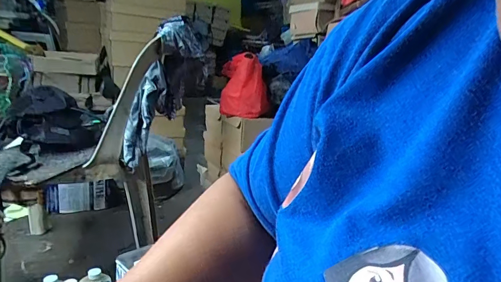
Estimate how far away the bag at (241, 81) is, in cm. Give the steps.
Edge pixels: (245, 52), (245, 118)
Physical size ≈ 21.1 cm
Size in pixels = 118 - 52 = 66 px
Focal length ≈ 370 px
Distance from the camera = focal length · physical size / size in pixels = 370 · 21.1 / 66 = 118.3 cm
